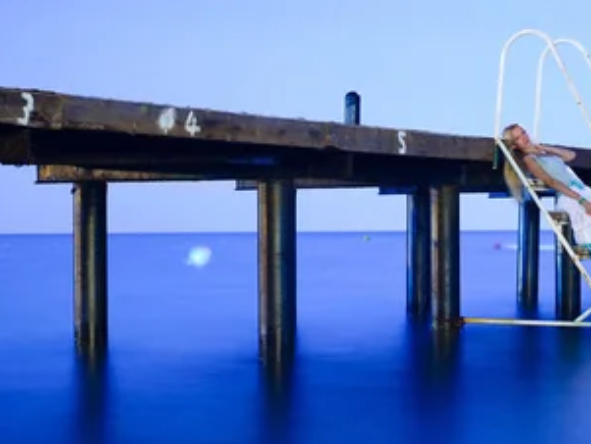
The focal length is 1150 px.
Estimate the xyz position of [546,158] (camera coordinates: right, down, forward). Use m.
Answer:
(2.18, -0.55, 9.87)

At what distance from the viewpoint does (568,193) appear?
383 inches

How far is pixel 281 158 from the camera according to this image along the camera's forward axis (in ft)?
31.2

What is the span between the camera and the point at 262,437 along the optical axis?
7639 mm

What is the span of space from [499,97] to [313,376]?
301cm

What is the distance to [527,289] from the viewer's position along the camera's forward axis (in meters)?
16.9

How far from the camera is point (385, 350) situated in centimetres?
1239

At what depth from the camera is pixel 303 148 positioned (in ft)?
27.4

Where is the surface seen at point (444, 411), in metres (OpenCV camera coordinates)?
(1.10, 1.39, 8.41)

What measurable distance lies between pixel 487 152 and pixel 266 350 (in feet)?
8.99

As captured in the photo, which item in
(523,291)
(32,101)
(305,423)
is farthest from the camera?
(523,291)

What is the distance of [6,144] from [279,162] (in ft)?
9.49

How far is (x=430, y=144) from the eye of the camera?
30.9ft

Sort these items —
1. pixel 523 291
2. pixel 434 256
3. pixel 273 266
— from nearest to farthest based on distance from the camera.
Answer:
1. pixel 273 266
2. pixel 434 256
3. pixel 523 291

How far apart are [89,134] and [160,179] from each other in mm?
3344

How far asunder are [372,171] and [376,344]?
2.91 m

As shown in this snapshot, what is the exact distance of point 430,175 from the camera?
1143 centimetres

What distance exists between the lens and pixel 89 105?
6392mm

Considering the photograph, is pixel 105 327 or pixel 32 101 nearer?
pixel 32 101

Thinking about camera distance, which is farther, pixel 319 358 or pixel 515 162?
pixel 319 358

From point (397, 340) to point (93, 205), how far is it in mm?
4011

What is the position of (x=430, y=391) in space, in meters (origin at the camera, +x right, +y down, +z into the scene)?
(1.10, 1.38, 9.29)

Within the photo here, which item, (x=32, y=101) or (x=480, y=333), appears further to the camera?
(x=480, y=333)
